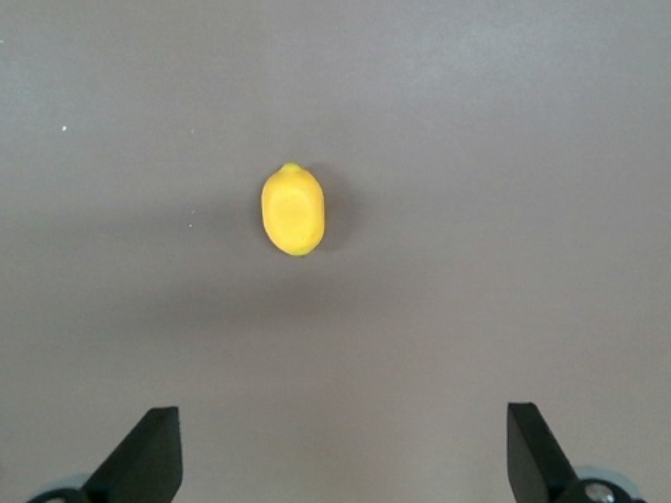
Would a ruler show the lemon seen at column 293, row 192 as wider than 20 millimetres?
Yes

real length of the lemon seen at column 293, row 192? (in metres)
Roughly 0.088 metres.

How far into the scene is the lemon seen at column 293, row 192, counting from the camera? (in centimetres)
52.0 centimetres.

